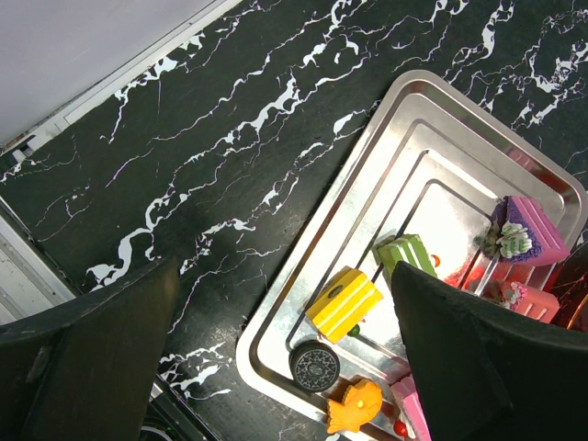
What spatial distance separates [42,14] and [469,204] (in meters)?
0.399

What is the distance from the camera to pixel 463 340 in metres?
0.088

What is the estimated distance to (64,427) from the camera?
3.04 inches

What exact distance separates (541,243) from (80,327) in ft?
1.257

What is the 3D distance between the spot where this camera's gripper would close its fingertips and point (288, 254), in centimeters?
19.3

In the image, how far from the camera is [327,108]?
349 millimetres

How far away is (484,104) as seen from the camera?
0.376 metres

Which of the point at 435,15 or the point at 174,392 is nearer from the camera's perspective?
the point at 174,392

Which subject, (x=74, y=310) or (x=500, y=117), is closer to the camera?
(x=74, y=310)

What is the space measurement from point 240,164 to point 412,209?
0.177m

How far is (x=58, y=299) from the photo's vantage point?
313 mm

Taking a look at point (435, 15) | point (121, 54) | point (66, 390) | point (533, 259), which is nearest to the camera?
point (66, 390)

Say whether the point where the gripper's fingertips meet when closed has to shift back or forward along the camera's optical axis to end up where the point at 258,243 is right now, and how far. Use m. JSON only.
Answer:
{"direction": "forward", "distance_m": 0.189}

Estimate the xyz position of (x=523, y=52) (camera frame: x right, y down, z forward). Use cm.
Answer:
(25.4, -18.3, 38.3)

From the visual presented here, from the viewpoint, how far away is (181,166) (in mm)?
328

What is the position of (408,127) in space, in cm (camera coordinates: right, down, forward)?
(12.2, -9.6, 36.2)

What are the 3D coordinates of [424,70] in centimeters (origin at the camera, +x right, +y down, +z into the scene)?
(13.6, -15.2, 35.5)

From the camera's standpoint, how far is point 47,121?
312mm

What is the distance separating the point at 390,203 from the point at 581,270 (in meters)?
0.237

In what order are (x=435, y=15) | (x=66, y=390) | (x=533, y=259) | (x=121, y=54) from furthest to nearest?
(x=435, y=15)
(x=533, y=259)
(x=121, y=54)
(x=66, y=390)

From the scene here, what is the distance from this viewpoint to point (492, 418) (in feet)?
0.247

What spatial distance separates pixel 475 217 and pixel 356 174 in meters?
0.138

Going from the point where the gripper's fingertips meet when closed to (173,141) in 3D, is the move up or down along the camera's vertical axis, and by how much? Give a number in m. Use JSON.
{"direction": "up", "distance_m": 0.093}

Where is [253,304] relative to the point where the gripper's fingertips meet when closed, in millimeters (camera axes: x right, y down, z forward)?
(-30, 57, 188)

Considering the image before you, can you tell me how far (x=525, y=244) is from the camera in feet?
1.121

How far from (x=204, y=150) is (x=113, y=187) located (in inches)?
3.43

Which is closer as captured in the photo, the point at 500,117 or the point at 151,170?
the point at 151,170
